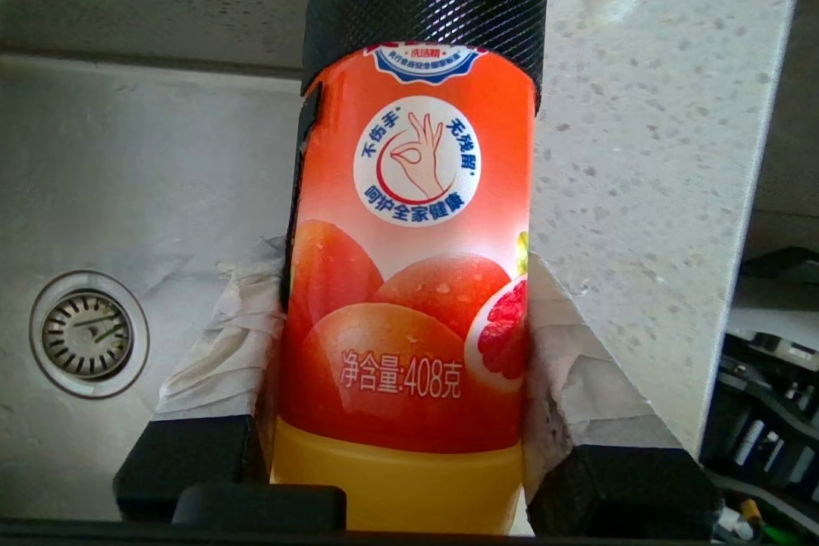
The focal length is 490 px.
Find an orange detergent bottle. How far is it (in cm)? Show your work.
Position in the image: (401, 374)
Edges: (289, 280), (525, 293)
Apparent span = √((525 − 289)² + (293 − 280)²) = 236 px
True span ≈ 5.0 cm
Depth = focal length × true span ÷ apparent span = 490 × 5.0 ÷ 236 = 10.4 cm
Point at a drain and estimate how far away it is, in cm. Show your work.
Position in the image: (88, 323)
Edges: (88, 271), (88, 396)
Apparent span = 396 − 271 = 125 px
True span ≈ 11.2 cm
Depth = focal length × true span ÷ apparent span = 490 × 11.2 ÷ 125 = 43.9 cm
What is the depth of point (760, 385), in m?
0.69
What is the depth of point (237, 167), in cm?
41.0
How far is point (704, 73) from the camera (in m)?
0.16
